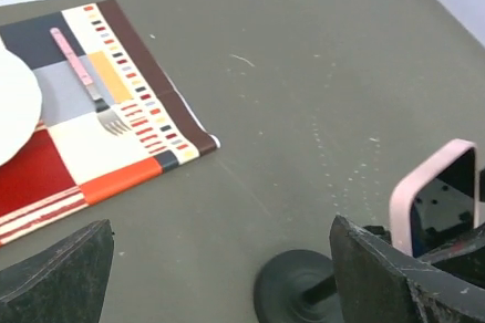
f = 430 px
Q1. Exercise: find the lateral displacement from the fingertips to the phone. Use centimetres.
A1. 12.4 centimeters right.

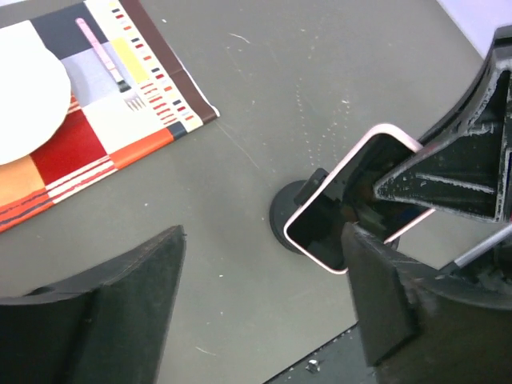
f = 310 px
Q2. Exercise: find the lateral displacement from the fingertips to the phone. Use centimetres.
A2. 7.0 centimeters right.

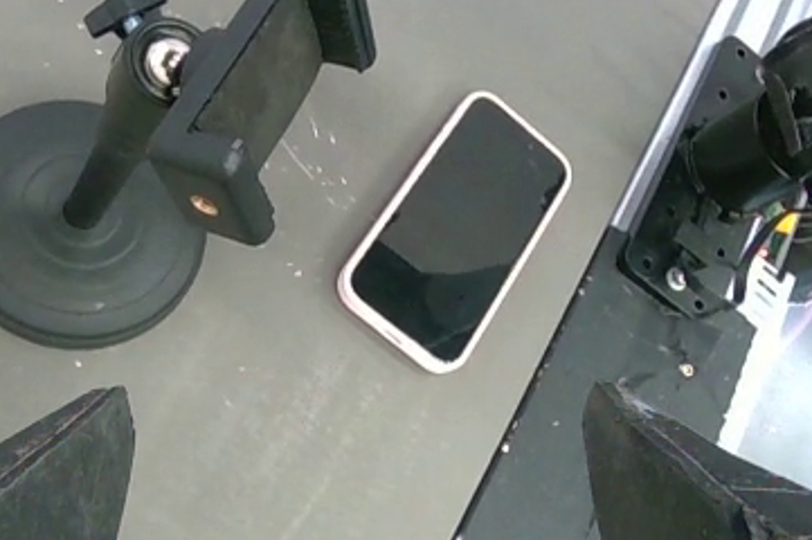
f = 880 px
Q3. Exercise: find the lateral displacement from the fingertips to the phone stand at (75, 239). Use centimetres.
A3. 12.0 centimeters left.

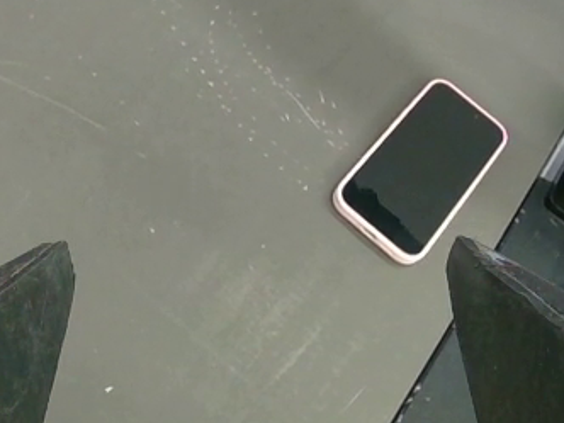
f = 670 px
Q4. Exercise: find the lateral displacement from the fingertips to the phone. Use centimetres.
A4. 10.2 centimeters right.

